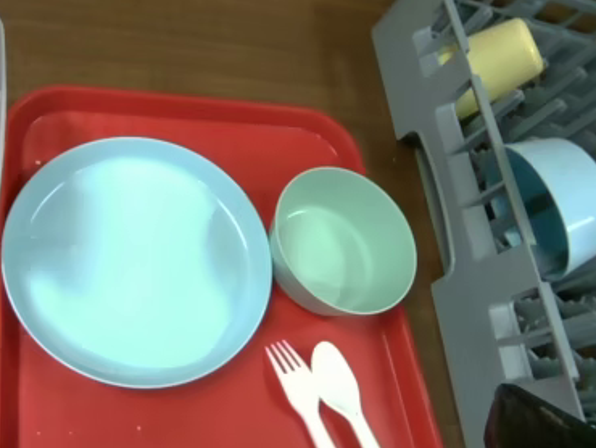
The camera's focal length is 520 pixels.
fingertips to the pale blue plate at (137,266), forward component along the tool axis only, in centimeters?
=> 25.1 centimeters more.
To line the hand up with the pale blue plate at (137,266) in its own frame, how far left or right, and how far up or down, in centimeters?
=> Shift 7.0 centimeters to the left and 11.7 centimeters down.
